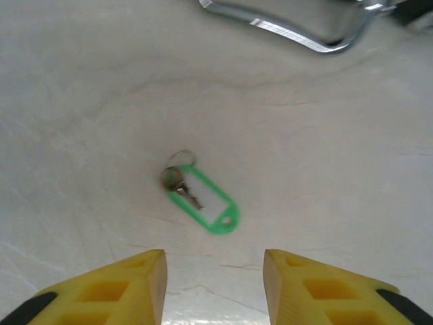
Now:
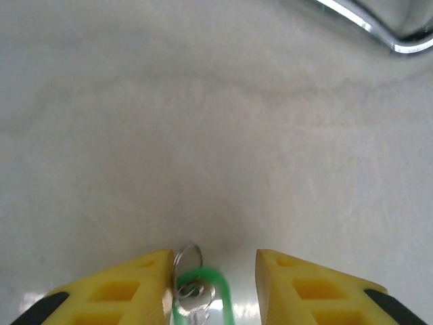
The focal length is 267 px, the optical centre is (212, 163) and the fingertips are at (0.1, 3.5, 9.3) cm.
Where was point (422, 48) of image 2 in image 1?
[342, 49]
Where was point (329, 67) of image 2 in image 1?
[280, 67]
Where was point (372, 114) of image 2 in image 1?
[317, 96]
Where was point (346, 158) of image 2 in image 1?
[301, 126]
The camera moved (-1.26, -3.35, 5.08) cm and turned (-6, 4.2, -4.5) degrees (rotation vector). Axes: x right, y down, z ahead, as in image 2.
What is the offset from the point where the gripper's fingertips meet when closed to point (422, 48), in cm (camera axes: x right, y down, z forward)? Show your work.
In image 1: (342, 49)
Lens distortion: small
Corrected for the turn = (342, 49) rotated by (6, -4.2, 4.5) degrees = (334, 29)
Parallax in x = 334 - 422 = -88 px
Pixels from centre = 334 - 212 = 122 px
Depth = (focal length * move right - pixels from centre * move ahead) / parallax = (267 * (-1.26) - 122 * 5.08) / (-88) = (-336.42 - 619.76) / (-88) = -956.18 / (-88) = 10.9 cm
Right of the camera ≈ 8.7 cm
Down from the camera ≈ -4.8 cm
Offset = (right, down, depth) - fingertips = (8.7, -4.8, 10.9) - (0.1, 3.5, 9.3) = (8.6, -8.3, 1.6) cm
Between the fingers? no
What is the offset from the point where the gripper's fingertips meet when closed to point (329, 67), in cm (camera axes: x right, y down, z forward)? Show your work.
In image 1: (280, 67)
Lens distortion: small
Corrected for the turn = (280, 67) rotated by (6, -4.2, 4.5) degrees = (271, 41)
Parallax in x = 271 - 329 = -58 px
Pixels from centre = 271 - 212 = 59 px
Depth = (focal length * move right - pixels from centre * move ahead) / parallax = (267 * (-1.26) - 59 * 5.08) / (-58) = (-336.42 - 299.72) / (-58) = -636.14 / (-58) = 11.0 cm
Right of the camera = (x - centre x) * depth / focal length = (329 - 212) * 11.0 / 267 = 4.8 cm
Down from the camera = (y - centre y) * depth / focal length = (67 - 163) * 11.0 / 267 = -4.0 cm
Offset = (right, down, depth) - fingertips = (4.8, -4.0, 11.0) - (0.1, 3.5, 9.3) = (4.7, -7.5, 1.7) cm
Between the fingers? no
